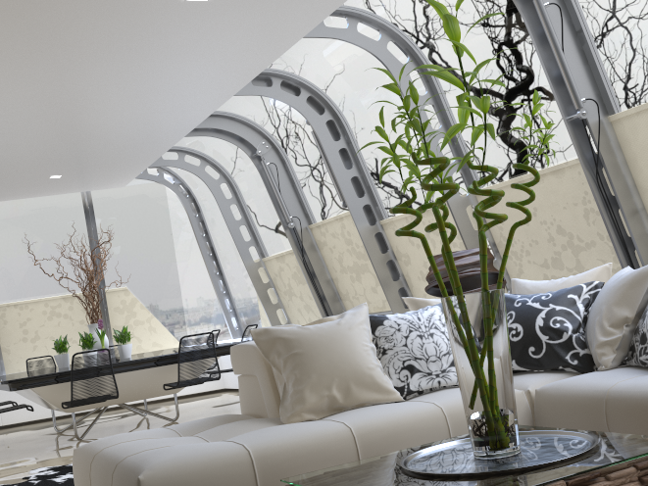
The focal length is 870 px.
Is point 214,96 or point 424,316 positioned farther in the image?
point 214,96

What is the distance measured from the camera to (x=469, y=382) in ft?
8.85

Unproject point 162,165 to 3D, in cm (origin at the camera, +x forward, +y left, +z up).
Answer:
(1087, 201, 97)

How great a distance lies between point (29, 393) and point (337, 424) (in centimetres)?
610

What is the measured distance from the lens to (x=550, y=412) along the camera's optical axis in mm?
3858

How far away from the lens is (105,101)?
7118mm

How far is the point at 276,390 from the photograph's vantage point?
4294 mm

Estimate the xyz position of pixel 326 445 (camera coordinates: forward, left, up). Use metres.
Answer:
(3.50, -0.01, -0.82)

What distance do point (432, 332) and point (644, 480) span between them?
191 centimetres

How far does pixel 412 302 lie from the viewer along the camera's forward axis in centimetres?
464

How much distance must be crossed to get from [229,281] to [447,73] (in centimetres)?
1009

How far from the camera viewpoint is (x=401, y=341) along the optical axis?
4.22m

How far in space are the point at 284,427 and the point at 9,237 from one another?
943 cm

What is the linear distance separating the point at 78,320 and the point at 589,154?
869 cm

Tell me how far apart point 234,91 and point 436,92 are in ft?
5.58

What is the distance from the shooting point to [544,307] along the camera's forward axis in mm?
4358

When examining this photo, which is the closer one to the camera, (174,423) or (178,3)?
(178,3)

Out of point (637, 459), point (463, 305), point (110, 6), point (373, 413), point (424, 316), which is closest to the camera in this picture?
point (637, 459)

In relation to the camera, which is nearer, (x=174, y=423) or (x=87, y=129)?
(x=87, y=129)

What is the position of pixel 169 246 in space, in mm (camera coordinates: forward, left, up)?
(12637, 2251, -52)

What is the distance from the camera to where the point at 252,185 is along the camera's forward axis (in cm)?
1080

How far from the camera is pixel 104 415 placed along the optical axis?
37.8 feet

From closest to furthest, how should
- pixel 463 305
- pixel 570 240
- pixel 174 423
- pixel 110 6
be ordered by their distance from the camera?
pixel 463 305, pixel 110 6, pixel 570 240, pixel 174 423
